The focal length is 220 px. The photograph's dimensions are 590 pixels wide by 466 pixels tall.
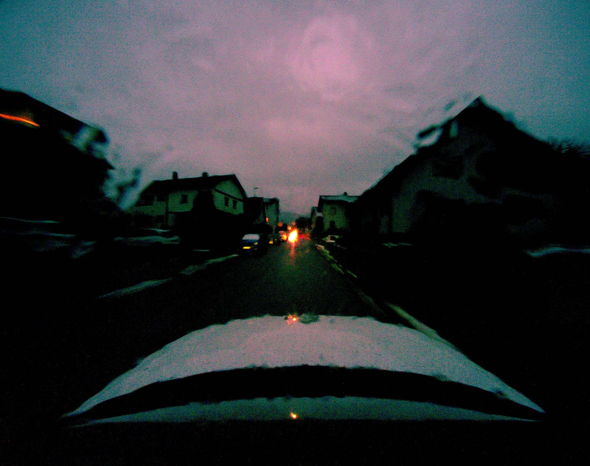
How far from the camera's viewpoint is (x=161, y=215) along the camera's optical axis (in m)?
28.4

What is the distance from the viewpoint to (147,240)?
13.0 m

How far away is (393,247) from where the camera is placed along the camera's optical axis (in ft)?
32.1

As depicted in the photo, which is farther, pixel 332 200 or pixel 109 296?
pixel 332 200

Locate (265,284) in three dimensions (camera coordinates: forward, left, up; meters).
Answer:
(6.88, 1.06, -1.62)

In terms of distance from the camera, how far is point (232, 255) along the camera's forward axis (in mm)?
15193

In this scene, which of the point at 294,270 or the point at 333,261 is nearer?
the point at 294,270

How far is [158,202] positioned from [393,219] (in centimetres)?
2849

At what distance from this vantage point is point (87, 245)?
848 centimetres

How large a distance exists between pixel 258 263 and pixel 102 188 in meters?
13.6

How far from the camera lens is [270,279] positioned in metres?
7.36

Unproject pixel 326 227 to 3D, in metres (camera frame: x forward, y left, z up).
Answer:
(45.30, -5.54, 0.77)

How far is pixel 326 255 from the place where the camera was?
537 inches

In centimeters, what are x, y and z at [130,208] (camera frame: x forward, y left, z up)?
(2968, 2273, 306)

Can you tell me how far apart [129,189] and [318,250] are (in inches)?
1073

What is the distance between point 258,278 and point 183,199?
964 inches

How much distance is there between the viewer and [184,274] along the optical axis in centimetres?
863

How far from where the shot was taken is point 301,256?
13.9 meters

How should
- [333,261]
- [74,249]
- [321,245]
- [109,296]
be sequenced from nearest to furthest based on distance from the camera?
[109,296], [74,249], [333,261], [321,245]

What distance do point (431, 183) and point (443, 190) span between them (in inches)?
33.8

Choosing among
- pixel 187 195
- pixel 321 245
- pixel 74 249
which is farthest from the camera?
pixel 187 195

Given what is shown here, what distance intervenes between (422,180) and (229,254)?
1365 centimetres

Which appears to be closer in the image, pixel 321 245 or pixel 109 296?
pixel 109 296
